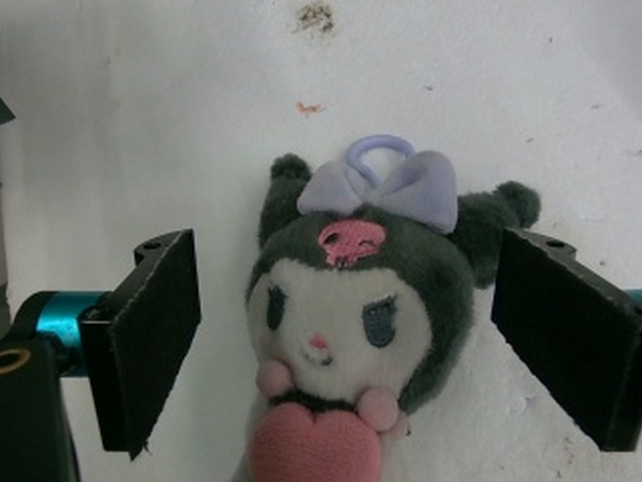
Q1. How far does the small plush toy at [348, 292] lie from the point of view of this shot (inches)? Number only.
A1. 4.2

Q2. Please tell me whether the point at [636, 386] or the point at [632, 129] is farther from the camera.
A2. point at [632, 129]

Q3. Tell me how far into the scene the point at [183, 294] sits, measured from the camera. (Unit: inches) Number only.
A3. 3.6

